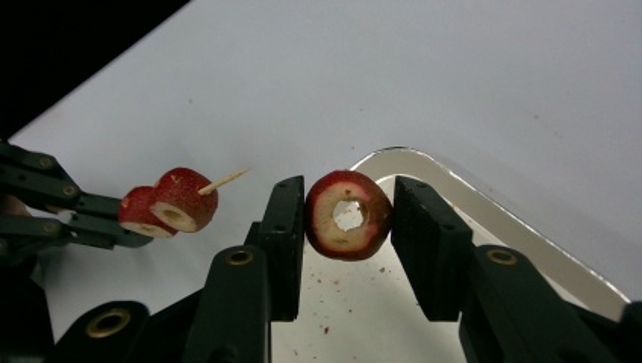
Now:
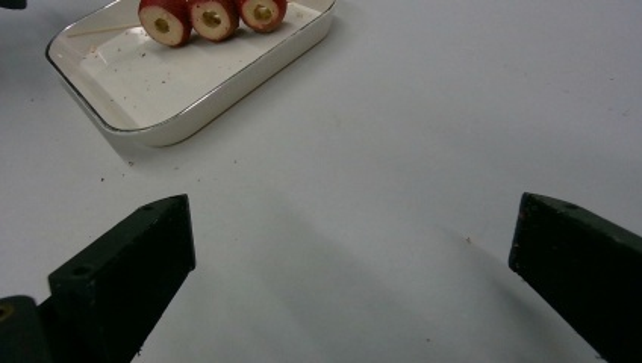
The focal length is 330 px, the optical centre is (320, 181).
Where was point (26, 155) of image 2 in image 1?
out of view
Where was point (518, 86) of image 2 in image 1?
out of view
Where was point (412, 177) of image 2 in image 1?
out of view
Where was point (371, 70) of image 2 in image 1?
out of view
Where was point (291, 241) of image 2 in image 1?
out of view
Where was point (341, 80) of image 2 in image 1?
out of view
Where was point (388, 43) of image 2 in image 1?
out of view
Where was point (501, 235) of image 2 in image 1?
out of view
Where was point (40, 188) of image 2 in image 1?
out of view
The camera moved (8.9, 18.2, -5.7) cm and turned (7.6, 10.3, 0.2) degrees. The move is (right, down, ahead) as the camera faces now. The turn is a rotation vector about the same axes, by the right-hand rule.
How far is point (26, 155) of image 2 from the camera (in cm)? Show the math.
Match in image 1: out of view, so can't triangulate
Depth by eye ≈ 18.0 cm
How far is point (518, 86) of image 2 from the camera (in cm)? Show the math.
Match in image 1: out of view, so can't triangulate
Depth by eye ≈ 15.1 cm
